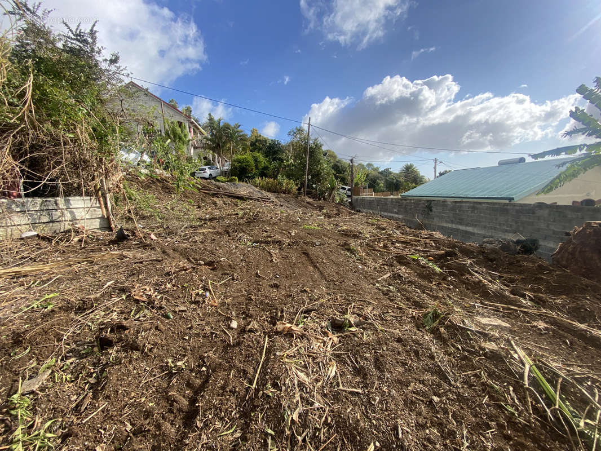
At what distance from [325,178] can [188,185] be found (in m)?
8.85

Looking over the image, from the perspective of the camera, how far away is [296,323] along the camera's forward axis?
1.79 meters

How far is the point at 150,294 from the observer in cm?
196

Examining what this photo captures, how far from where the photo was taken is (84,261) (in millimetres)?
2521

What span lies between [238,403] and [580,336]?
2711mm

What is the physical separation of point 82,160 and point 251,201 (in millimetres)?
5166

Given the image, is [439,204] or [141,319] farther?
[439,204]

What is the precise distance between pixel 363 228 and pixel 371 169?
3975 centimetres

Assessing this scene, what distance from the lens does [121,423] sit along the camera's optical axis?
43.0 inches

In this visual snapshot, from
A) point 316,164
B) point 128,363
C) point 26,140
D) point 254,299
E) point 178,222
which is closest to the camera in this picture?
point 128,363

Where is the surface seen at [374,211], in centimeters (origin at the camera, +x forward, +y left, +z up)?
(1047, -363, 70)

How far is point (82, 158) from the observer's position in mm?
3141

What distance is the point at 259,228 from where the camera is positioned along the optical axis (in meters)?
4.26

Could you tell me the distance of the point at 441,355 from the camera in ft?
5.04

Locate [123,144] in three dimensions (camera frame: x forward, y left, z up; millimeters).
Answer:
(3592, 2976, 1358)

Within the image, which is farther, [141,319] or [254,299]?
[254,299]

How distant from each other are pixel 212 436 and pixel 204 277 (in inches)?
60.4

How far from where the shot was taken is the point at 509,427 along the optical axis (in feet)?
3.71

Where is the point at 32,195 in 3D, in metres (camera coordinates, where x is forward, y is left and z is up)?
(3.17, 3.97, 0.45)

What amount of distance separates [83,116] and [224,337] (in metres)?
3.72

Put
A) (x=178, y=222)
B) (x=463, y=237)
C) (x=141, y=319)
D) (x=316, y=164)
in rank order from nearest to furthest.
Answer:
1. (x=141, y=319)
2. (x=178, y=222)
3. (x=463, y=237)
4. (x=316, y=164)

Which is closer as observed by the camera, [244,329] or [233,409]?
[233,409]

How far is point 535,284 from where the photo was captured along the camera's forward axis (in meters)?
2.60
